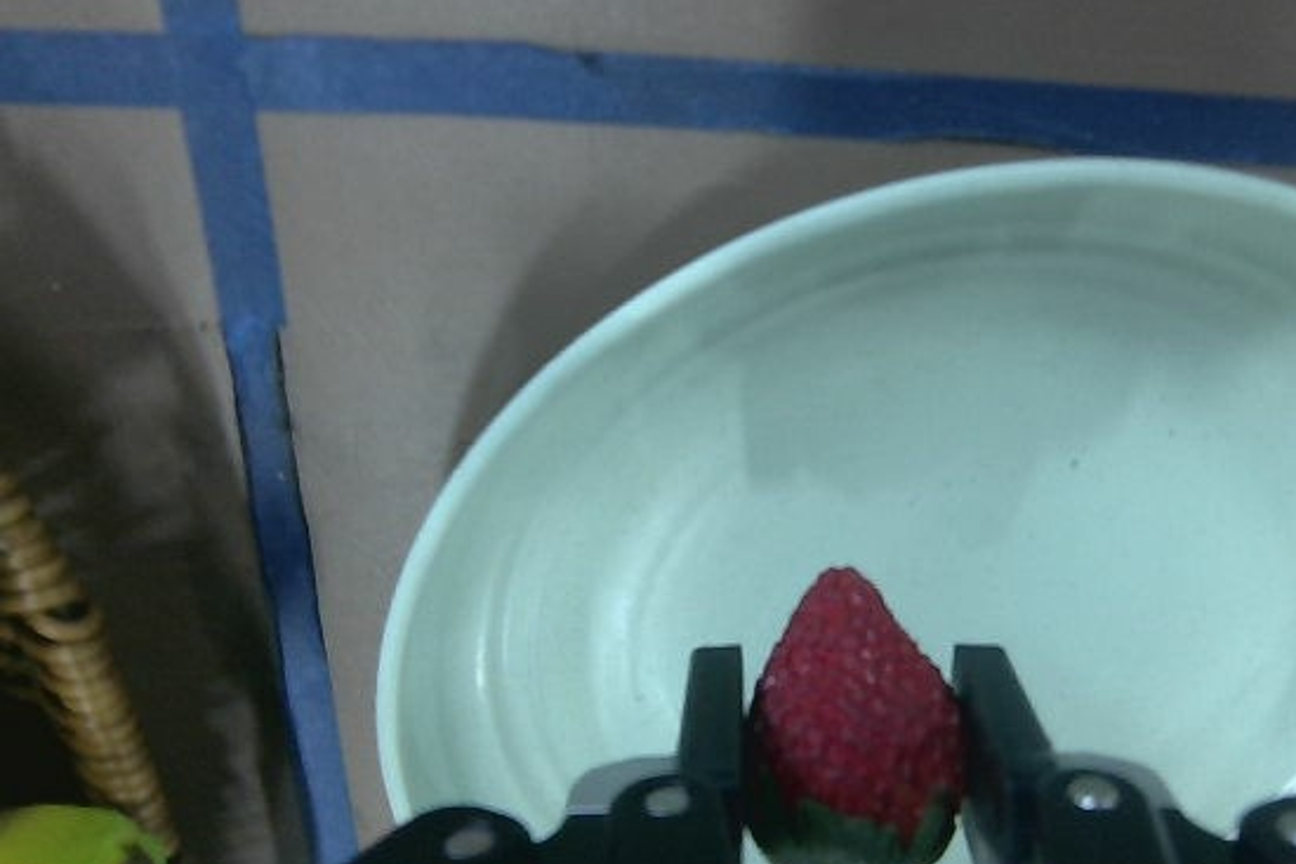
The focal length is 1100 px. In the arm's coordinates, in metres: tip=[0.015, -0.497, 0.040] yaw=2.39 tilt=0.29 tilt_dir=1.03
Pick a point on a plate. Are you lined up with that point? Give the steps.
Plate: pixel (1155, 427)
Going straight down, the gripper lands at: (852, 708)
Error right in the picture ≈ 0.050 m
Error up in the picture ≈ 0.029 m
Picture right, in the arm's axes = (cos(yaw), sin(yaw)) = (cos(2.39), sin(2.39)) = (-0.731, 0.683)
Picture up, in the arm's axes = (-sin(yaw), cos(yaw)) = (-0.683, -0.731)
Move = error right × picture right + error up × picture up = 0.050 × (-0.731, 0.683) + 0.029 × (-0.683, -0.731) = (-0.056, 0.013) m
Target = tip + move = (0.015, -0.497) + (-0.056, 0.013) = (-0.041, -0.484) m
Distance to move = √((-0.056)² + 0.013²) = 0.057 m
Lined up (within 0.02 m)? 0.057 ≥ 0.02, so no
